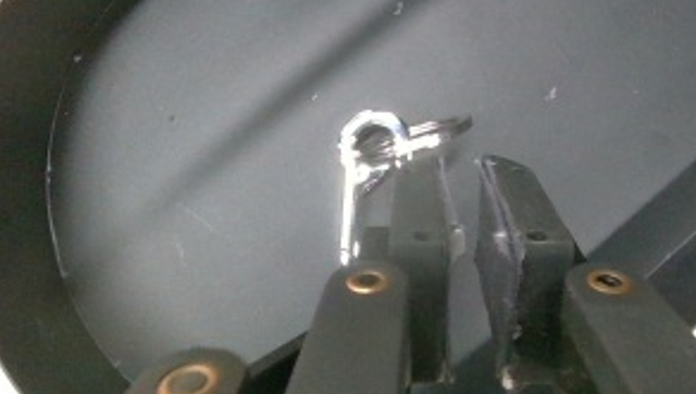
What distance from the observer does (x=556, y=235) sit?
76 mm

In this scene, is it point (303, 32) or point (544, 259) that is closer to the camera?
point (544, 259)

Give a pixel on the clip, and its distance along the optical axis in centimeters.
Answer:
(365,177), 13.8 centimeters

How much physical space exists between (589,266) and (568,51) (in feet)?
0.283

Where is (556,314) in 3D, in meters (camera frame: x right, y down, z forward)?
(0.032, 0.018, 0.077)

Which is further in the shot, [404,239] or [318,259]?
[318,259]

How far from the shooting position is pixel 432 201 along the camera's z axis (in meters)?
0.089

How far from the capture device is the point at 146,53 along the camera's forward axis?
14.0 centimetres

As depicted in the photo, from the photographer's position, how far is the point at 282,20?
0.140 m

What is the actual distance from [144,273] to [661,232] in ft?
0.456

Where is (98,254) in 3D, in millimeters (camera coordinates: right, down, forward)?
(-62, 14, 140)

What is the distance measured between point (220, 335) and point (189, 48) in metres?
0.075

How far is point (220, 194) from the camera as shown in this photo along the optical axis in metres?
0.139

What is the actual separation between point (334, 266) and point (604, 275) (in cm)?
7.8

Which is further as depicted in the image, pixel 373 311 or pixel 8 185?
pixel 8 185

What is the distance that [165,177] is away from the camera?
140mm

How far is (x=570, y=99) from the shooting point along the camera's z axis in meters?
0.137

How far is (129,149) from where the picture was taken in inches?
5.51
